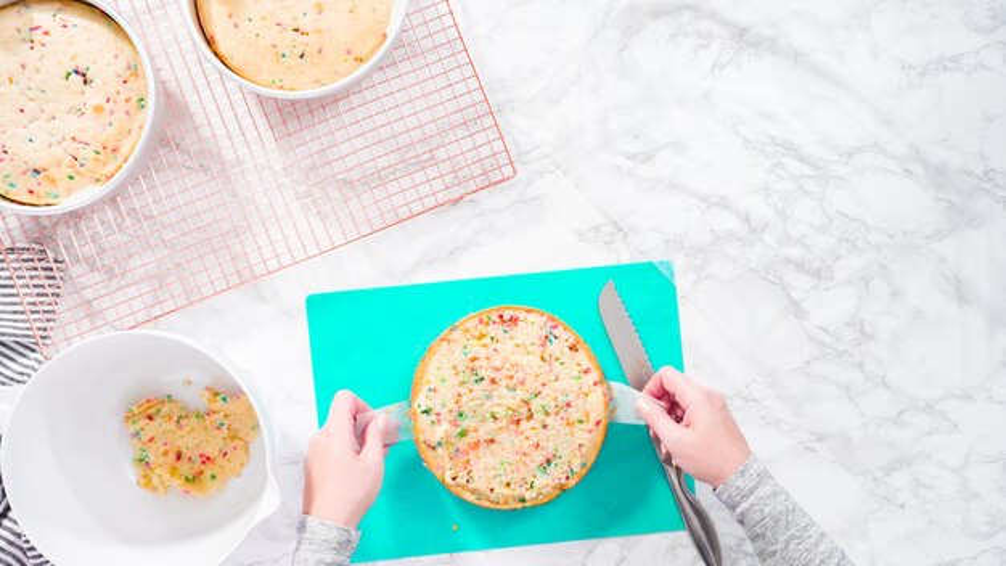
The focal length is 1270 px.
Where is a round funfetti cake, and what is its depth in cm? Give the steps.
Position in the image: (510, 407)
Endpoints: (498, 507), (521, 307)
Apparent span = sqrt((521 - 498)**2 + (507 - 307)**2) = 201 px
Actual span ~ 16.1 cm
Depth = focal length * actual span / apparent span = 1270 * 16.1 / 201 = 101.7 cm
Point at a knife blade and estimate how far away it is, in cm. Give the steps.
Position in the image: (624, 338)
Endpoints: (605, 285), (645, 386)
Apparent span = sqrt((645 - 605)**2 + (386 - 285)**2) = 109 px
Actual span ~ 9.4 cm
Depth = focal length * actual span / apparent span = 1270 * 9.4 / 109 = 109.5 cm
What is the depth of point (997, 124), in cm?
115.0
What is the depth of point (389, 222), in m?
1.117
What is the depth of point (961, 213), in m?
1.154
